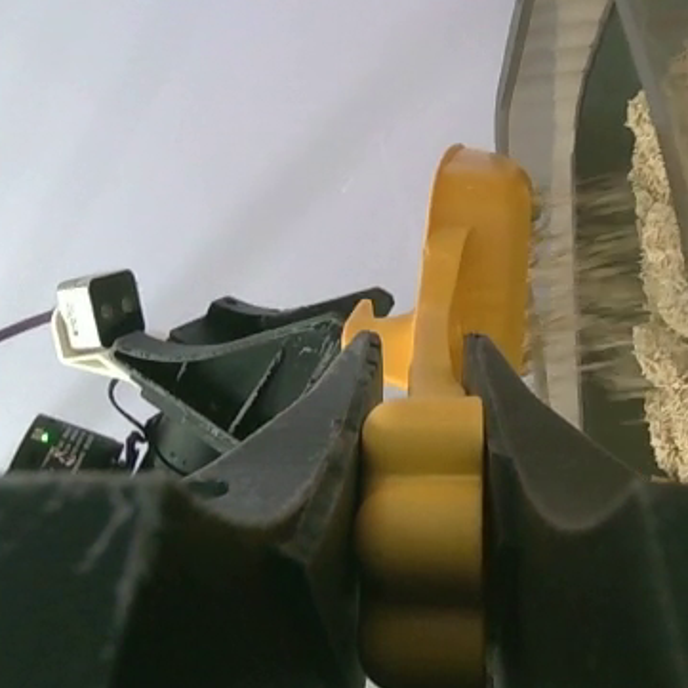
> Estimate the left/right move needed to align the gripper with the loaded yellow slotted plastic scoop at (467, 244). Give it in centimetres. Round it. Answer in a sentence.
The lateral offset of the loaded yellow slotted plastic scoop at (467, 244) from the gripper fingertips is 1 centimeter to the right.
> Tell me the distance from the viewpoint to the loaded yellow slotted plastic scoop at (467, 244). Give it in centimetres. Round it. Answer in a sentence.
Along the camera's viewing axis, the loaded yellow slotted plastic scoop at (467, 244) is 21 centimeters out.
